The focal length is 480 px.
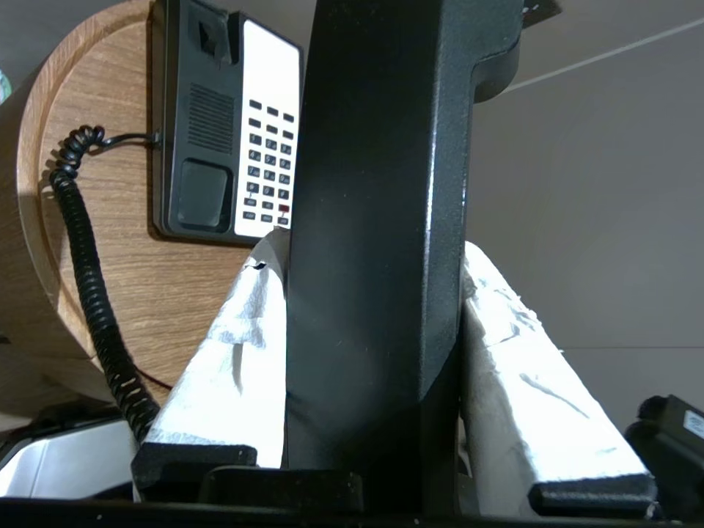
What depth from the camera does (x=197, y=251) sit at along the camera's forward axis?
1.400 feet

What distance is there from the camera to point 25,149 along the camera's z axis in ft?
1.027

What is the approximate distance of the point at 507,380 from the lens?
3.40 inches

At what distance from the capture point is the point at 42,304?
0.321 m

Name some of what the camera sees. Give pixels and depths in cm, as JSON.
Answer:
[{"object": "long black phone handset", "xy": [379, 204], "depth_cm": 10.4}]

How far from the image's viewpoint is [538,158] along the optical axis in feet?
3.005

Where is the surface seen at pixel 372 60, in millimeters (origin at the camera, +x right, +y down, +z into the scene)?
(4, -47, 109)

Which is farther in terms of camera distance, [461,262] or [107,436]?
[107,436]

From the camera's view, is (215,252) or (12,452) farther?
(12,452)

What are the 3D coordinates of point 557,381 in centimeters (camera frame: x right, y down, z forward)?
(3.7, 2.1, 8.7)

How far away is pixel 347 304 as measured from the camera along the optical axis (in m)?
0.104

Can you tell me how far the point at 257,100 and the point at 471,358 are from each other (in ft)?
1.314

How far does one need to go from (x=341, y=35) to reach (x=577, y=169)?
87.1 centimetres

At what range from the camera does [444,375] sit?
100mm

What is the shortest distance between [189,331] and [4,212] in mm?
170

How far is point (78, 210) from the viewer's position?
0.310 m

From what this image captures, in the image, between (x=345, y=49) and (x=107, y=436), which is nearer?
(x=345, y=49)

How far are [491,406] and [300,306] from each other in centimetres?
4.6
